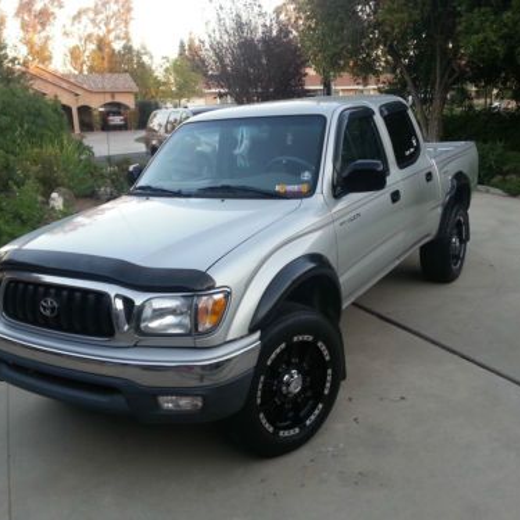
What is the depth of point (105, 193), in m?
9.320
